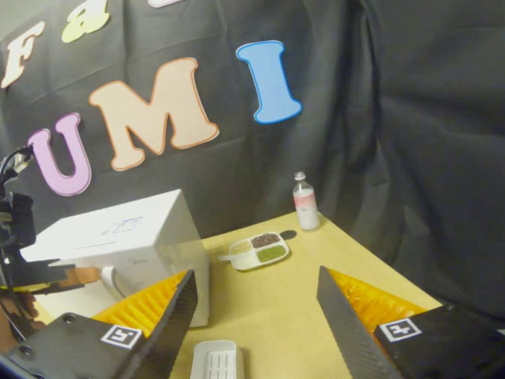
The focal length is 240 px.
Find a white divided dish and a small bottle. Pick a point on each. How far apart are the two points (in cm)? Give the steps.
White divided dish: at (259, 250), depth ≈ 62.6 cm
Small bottle: at (305, 202), depth ≈ 64.8 cm
Offset across the image ≈ 19.7 cm
Depth offset = 64.8 − 62.6 = 2.2 cm
Total distance = √(offset across the image² + depth offset²) = √(19.7² + 2.2²) = 19.8 cm
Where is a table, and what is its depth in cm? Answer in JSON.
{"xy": [281, 339], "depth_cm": 31.7}
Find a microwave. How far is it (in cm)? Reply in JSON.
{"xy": [125, 239], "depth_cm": 33.7}
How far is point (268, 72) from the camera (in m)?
0.70
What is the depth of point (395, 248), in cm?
85.8
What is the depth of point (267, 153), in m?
0.77
